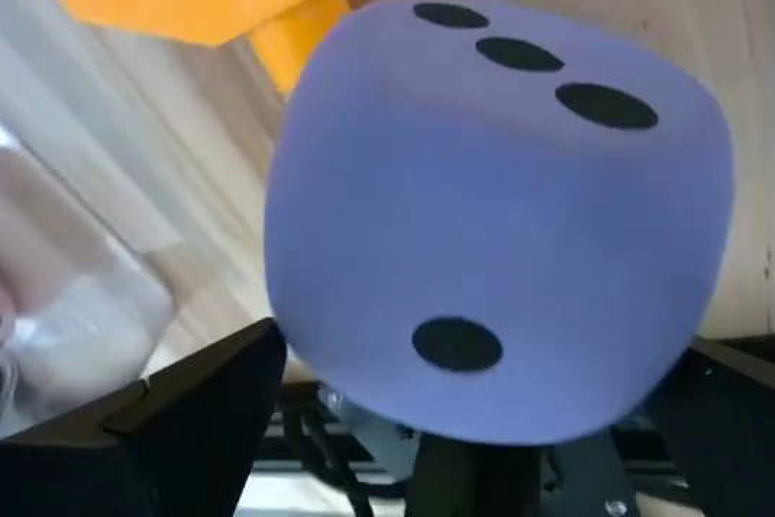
Q: Say the move that gets the fingers lined up with the die.
A: right 0.1 cm, up 3.7 cm
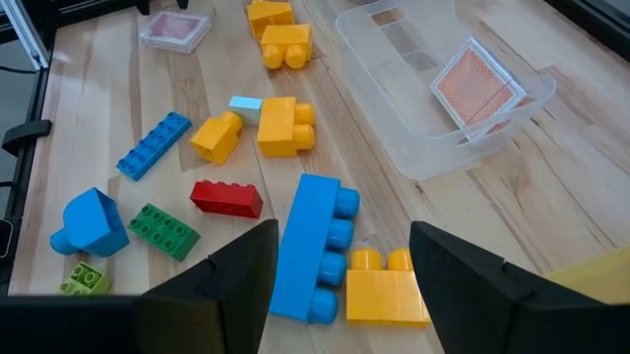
Q: Say the move that gets the fingers lined up with the long blue brick at (315, 246).
A: left 1.0 cm, down 9.6 cm
